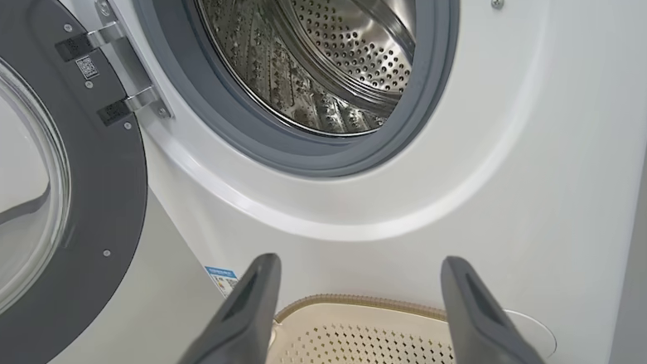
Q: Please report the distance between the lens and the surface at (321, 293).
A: The surface at (321, 293) sits about 514 millimetres away.
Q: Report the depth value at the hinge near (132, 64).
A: Roughly 455 millimetres from the viewpoint.
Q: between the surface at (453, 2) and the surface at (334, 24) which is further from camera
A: The surface at (334, 24), I'd say.
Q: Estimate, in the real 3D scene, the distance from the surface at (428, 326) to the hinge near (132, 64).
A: 432 millimetres or so.
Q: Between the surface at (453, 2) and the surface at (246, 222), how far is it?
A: 358 millimetres
